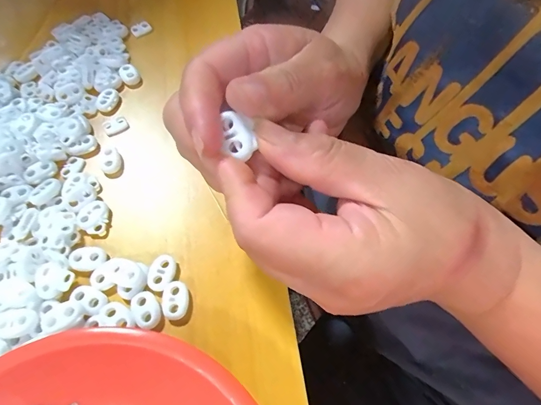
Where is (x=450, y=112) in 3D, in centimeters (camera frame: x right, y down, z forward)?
(9.5, -4.8, 18.2)

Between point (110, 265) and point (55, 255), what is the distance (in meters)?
0.037

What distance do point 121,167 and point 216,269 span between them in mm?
106

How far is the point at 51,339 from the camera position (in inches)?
6.92

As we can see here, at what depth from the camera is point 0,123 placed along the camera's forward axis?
258 millimetres

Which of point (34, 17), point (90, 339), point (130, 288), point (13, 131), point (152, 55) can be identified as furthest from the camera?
point (34, 17)

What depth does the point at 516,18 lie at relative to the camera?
0.523 feet

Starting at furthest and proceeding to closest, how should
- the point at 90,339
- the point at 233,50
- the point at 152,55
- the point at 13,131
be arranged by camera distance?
the point at 152,55 > the point at 13,131 > the point at 90,339 > the point at 233,50

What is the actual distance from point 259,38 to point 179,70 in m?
0.203

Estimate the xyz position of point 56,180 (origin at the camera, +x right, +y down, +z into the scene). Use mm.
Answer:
(-151, -16, 244)

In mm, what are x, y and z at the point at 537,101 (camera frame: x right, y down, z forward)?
(118, -44, 152)

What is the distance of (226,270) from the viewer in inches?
8.61

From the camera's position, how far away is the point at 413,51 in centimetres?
19.4

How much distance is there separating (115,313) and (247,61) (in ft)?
0.516

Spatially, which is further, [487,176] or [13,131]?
[13,131]

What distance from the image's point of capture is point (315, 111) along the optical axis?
16.6 centimetres

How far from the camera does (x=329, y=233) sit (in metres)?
0.115

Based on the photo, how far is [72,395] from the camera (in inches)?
7.01

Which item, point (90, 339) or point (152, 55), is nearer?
point (90, 339)

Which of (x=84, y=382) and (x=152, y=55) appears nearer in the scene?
(x=84, y=382)

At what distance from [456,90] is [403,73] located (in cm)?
3.2

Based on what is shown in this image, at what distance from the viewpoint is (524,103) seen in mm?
156

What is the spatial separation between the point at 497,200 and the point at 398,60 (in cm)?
9.6
